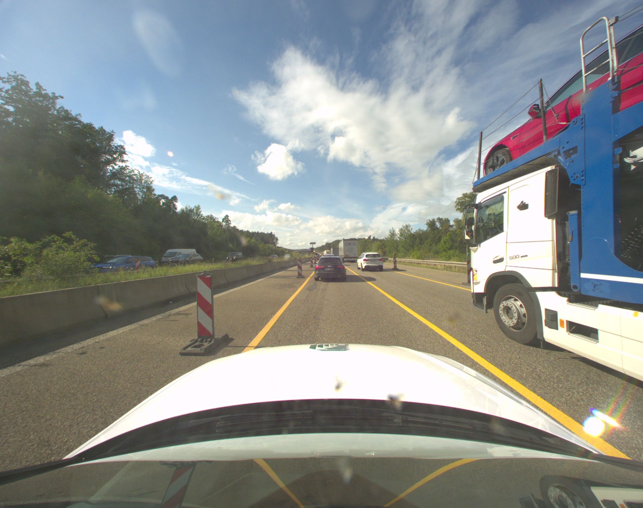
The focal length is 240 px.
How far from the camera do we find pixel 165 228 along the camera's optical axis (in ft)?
130

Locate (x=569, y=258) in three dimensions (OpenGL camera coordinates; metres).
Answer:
(3.21, -0.08, -3.17)

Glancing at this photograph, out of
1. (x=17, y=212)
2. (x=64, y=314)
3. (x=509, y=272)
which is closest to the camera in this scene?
(x=509, y=272)

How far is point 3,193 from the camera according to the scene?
2070 cm

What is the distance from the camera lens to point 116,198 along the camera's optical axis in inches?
1214

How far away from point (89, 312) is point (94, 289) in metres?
0.59

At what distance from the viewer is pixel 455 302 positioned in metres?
7.30

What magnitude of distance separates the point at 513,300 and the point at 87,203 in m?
36.6

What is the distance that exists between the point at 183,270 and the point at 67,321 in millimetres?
4935

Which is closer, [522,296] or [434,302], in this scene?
[522,296]

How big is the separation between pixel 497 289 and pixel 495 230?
3.80 feet

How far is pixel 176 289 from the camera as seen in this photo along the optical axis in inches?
348

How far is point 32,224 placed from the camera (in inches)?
810

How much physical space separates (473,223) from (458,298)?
4070 mm

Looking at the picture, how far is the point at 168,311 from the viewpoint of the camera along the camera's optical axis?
6670mm

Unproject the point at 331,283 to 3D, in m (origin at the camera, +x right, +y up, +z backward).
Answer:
(0.28, -1.57, -12.39)

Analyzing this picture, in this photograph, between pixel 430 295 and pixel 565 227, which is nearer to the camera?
pixel 565 227

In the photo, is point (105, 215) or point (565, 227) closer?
point (565, 227)

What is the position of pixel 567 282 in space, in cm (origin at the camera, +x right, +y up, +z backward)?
(317, -38, -316)

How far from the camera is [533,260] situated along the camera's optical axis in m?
3.60

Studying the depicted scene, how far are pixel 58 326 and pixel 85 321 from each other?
0.55 m

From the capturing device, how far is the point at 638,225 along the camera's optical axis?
3.14 metres

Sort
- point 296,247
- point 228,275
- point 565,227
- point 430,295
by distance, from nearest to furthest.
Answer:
point 565,227 → point 430,295 → point 228,275 → point 296,247
